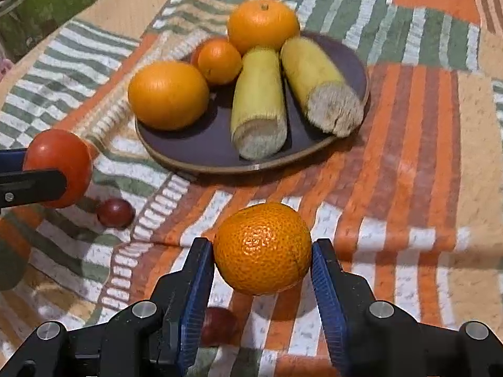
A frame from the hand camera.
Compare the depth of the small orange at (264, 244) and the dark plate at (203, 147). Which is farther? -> the dark plate
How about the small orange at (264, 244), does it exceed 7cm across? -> no
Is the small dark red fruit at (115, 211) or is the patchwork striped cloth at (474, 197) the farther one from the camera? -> the small dark red fruit
